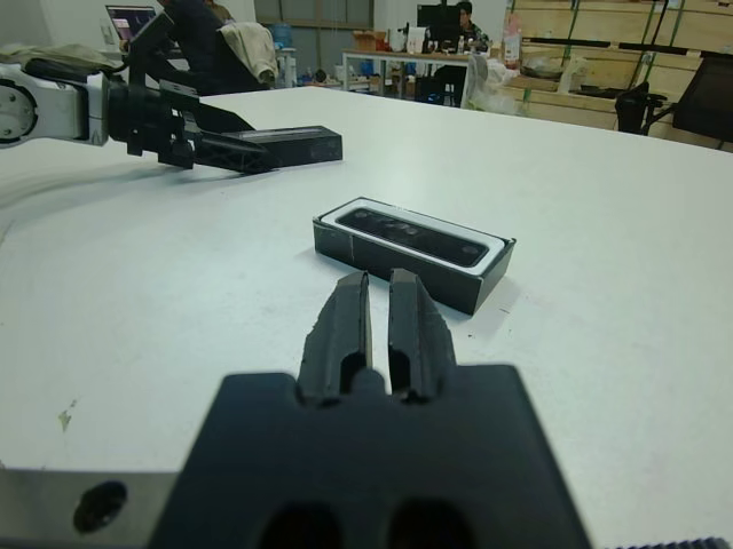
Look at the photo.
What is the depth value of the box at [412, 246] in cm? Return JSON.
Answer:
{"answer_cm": 18.1}
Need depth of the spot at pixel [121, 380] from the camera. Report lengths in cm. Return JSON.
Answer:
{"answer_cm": 12.7}
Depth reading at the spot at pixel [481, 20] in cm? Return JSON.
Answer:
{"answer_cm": 334.7}
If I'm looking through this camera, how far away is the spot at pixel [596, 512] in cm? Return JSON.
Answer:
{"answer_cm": 9.7}
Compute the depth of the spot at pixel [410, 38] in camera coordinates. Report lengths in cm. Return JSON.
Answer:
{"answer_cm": 317.0}
